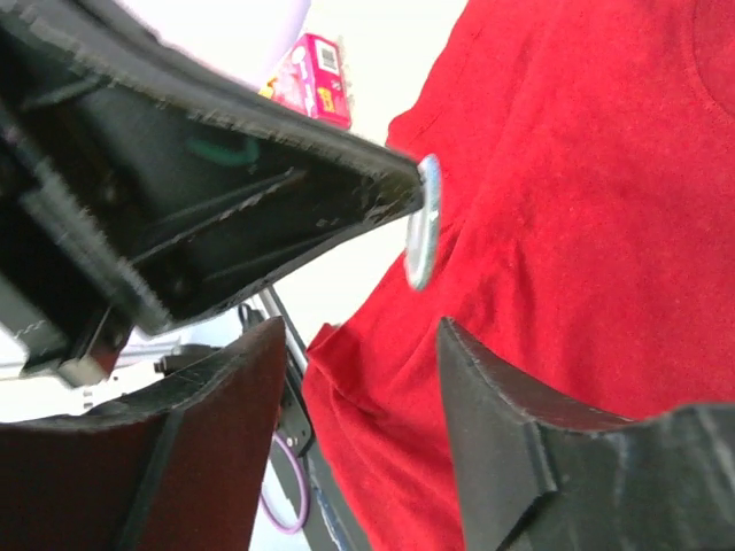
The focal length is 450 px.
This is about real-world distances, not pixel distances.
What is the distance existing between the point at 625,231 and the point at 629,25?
117 millimetres

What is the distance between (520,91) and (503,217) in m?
0.09

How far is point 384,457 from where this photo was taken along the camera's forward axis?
1.246 feet

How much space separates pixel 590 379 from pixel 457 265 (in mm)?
118

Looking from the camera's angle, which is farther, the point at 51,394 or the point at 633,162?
the point at 51,394

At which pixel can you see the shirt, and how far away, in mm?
(574, 230), 286 mm

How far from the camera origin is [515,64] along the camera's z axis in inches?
12.70

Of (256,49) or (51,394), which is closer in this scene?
(51,394)

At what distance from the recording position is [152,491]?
6.4 centimetres

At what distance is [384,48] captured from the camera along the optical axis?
43.6 centimetres

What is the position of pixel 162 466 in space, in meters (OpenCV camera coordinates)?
(-0.032, 0.029, 0.067)

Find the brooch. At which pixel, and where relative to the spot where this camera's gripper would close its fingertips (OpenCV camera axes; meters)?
(424,224), offset (0.019, -0.033, -0.019)

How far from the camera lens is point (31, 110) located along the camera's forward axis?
0.10 meters

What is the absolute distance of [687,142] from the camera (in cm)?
24.0

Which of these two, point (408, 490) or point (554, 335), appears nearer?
point (554, 335)

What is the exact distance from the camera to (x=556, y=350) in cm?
28.9

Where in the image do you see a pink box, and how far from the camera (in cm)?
(316,75), 45.8 cm

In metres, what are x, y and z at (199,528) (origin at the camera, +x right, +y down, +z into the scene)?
(-0.032, 0.046, 0.081)

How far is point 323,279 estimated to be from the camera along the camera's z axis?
501 mm

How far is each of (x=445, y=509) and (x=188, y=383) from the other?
31.6cm
